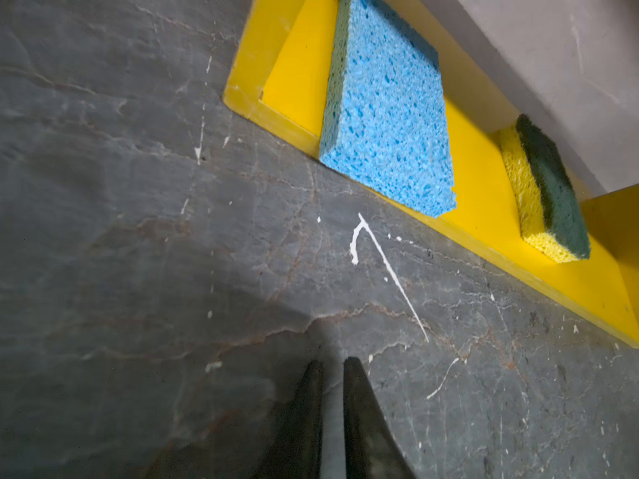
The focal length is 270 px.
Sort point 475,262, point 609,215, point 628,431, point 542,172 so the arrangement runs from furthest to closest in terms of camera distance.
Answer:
point 609,215
point 628,431
point 542,172
point 475,262

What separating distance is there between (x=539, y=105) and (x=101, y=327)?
594 millimetres

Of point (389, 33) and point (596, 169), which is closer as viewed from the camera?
point (389, 33)

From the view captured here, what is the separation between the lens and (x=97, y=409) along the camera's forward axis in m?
0.071

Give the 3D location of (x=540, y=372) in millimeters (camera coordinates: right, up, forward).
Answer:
(157, -88, 184)

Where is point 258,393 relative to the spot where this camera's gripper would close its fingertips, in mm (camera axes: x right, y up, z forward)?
(-24, 0, -6)

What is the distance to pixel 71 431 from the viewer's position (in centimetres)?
6.8

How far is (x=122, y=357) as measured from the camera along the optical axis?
75 millimetres

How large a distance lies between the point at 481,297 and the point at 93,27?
0.226 meters

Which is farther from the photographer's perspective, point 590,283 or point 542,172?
point 590,283

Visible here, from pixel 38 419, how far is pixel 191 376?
31 mm

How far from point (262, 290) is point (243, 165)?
0.155ft

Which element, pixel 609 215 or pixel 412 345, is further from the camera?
pixel 609 215

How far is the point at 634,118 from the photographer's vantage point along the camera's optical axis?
425mm

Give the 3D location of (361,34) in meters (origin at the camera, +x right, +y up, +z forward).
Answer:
(0.022, 0.098, 0.132)

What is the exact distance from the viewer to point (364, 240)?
5.20 inches

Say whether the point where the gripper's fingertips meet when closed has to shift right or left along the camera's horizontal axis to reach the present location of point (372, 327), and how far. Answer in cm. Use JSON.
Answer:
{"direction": "right", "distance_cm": 2.0}

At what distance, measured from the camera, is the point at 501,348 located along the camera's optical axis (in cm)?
16.8

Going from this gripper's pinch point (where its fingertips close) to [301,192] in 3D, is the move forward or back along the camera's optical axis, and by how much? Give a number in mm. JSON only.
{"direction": "forward", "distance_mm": 24}

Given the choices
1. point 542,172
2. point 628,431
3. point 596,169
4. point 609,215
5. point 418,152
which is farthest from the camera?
point 596,169

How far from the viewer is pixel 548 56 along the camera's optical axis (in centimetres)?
38.3

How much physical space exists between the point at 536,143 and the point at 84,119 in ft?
0.959

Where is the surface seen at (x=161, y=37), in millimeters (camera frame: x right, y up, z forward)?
(-62, 74, 105)

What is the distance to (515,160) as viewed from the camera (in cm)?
21.6

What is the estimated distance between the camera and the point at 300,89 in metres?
0.119

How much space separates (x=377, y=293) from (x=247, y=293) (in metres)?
0.061

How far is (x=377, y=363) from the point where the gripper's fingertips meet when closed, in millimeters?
29
